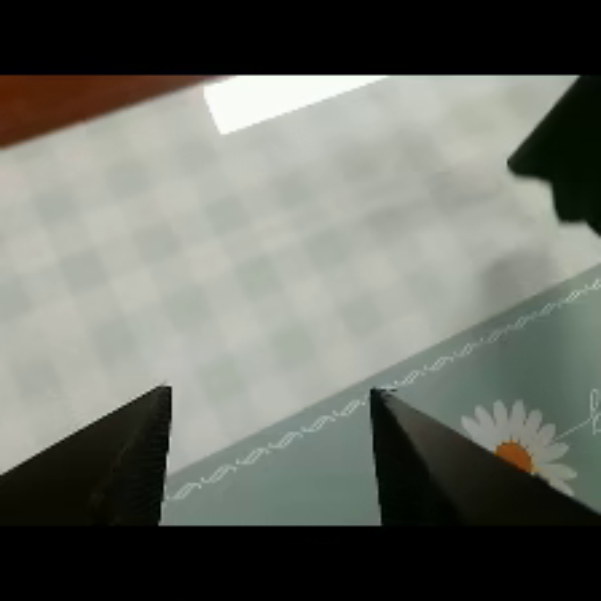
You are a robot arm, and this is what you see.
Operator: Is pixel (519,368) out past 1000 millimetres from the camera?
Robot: No.
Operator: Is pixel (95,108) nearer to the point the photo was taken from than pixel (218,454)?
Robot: No.
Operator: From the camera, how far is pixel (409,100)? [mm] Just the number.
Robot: 733
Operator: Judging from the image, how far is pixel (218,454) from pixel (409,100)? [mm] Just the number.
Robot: 447
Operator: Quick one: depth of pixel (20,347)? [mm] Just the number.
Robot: 597
